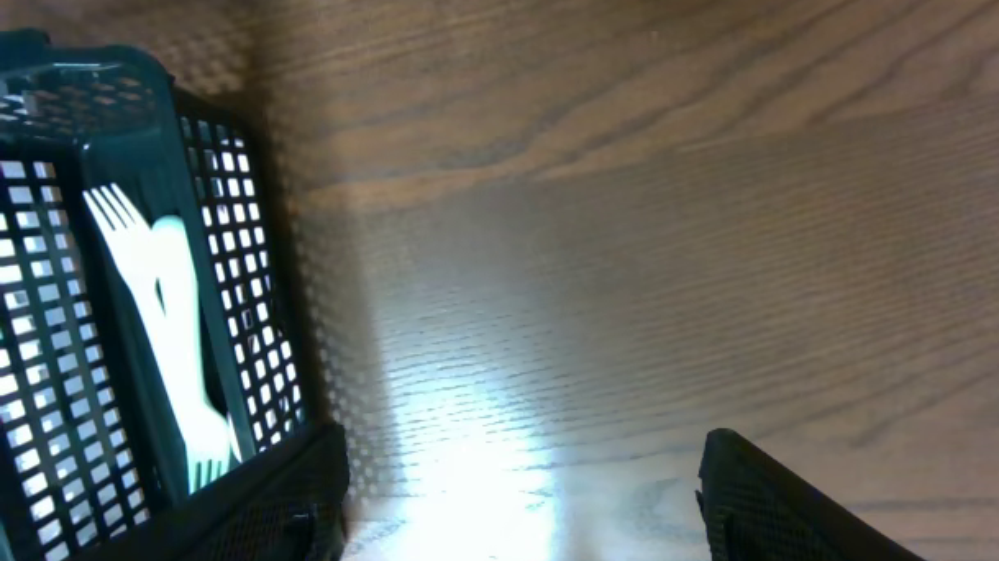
Tell me the sideways distance I'd have to cover to line up with the basket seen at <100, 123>. Report lengths in centimetres. Round it. Format: JSON Use signs: + is left.
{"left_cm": 21}

What is the forward (approach-axis) distance from the jaw tips to the fork seen at <148, 250>? Report lengths in centimetres. Round it. Format: JSON
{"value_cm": 19}

Is the fork seen at <148, 250> on the gripper's right or left side? Format: JSON
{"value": "left"}

Vertically, in the tool's frame, how far is it from the tool tip's line to the basket? Report lengths in centimetres. Round it. Format: JSON Count up as positive.
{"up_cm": 3}

Is the basket still farther away than 9.2 centimeters along the line the tool tip is pointing? Format: JSON
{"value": true}

